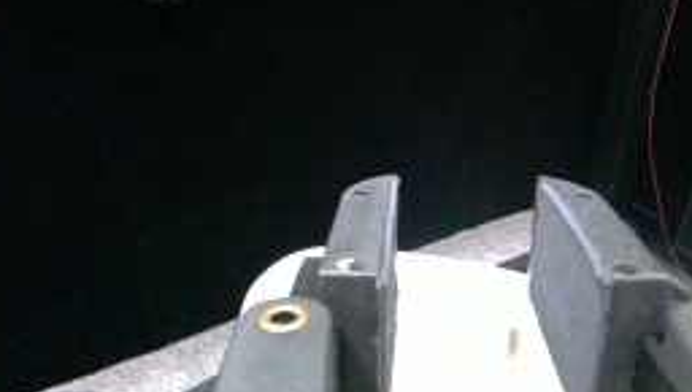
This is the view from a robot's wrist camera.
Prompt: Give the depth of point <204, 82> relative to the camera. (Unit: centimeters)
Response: 101.9 centimeters

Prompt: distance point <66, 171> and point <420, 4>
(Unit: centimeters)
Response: 68.9 centimeters

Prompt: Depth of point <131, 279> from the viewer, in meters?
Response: 1.162 meters

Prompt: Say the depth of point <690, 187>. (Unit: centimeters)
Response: 144.4 centimeters

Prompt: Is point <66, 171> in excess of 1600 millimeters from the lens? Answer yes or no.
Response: no

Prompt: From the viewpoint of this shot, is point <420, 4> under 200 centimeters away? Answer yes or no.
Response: yes

